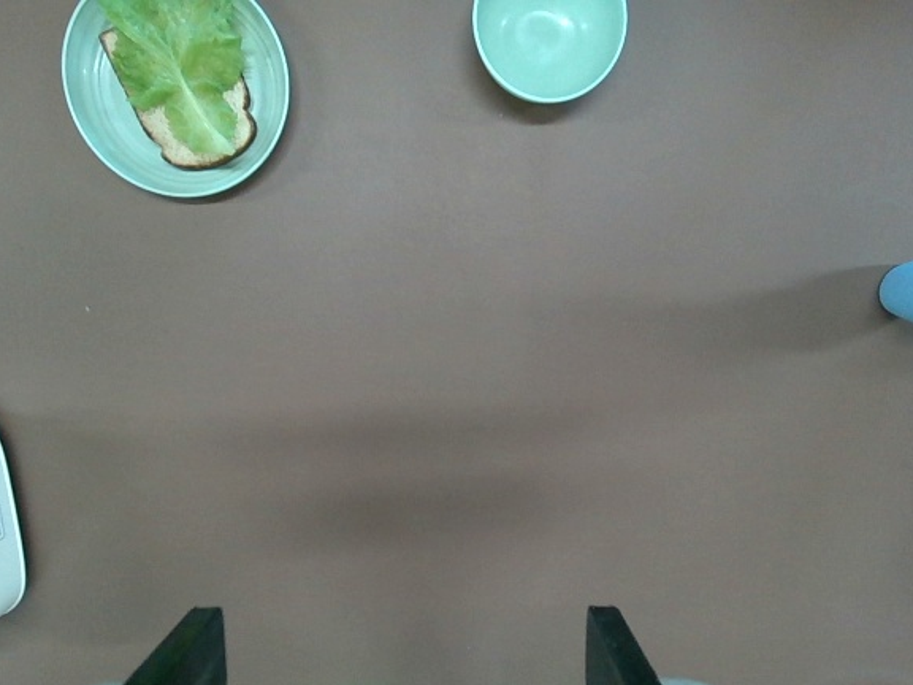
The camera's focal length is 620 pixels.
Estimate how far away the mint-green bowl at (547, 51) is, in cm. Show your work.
Real span ≈ 12.4 cm
Edge pixels: (479, 51), (620, 51)
Span in pixels = 620 - 479 = 141 px
Depth = focal length * real span / span in pixels = 620 * 12.4 / 141 = 54.5 cm
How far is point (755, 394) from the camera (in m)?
0.656
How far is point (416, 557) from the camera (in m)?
0.673
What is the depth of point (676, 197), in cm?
61.1
